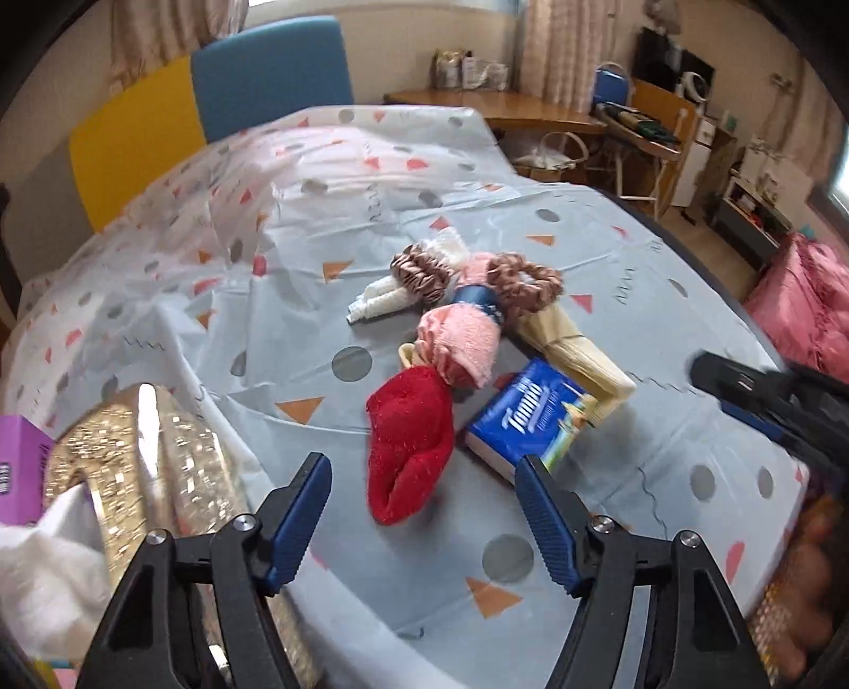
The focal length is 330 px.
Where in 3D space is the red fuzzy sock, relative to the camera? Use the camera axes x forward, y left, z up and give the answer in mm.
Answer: (180, 6, -23)
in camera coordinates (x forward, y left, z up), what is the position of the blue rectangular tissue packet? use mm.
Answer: (183, -69, -27)
